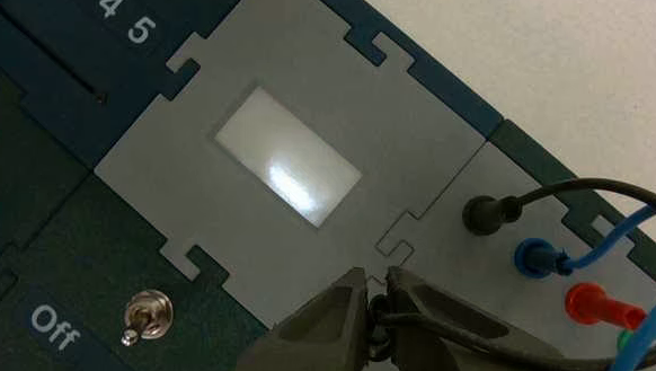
Q1. Could you estimate how far the red plug @ [590, 305] is from the camera?
A1. 15.0 cm

Q2. camera to the blue plug @ [535, 258] distance pls
A2. 15.5 cm

Q3. Does the gap between the lens and the surface at [201, 147] exceed 30 cm? (Y/N)
A3. N

Q4. Could you check which is nearer to the camera, the surface at [340, 342] or the surface at [419, 109]?
A4. The surface at [340, 342]

Q5. From the blue plug @ [535, 258], how far is the red plug @ [590, 305]?
A5. 2.2 cm

